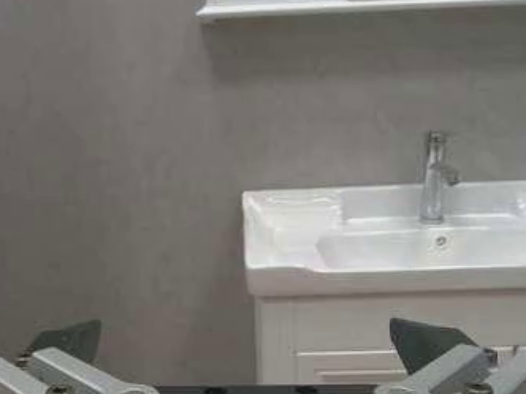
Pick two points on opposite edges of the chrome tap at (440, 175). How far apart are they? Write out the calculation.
Actual size ≈ 18.9 cm
Opposite edges: (437, 223), (443, 133)
Apparent size = √((443 − 437)² + (223 − 133)²) = 90 px
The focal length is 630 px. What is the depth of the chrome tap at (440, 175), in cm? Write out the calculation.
Depth = focal length × actual size / apparent size = 630 × 18.9 / 90 = 132.3 cm
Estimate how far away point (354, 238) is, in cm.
126.0
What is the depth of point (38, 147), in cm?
138.0
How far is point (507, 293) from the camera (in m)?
0.924
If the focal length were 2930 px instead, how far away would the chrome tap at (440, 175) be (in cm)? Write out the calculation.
Depth = focal length × actual size / apparent size = 2930 × 18.9 / 90 = 615.3 cm
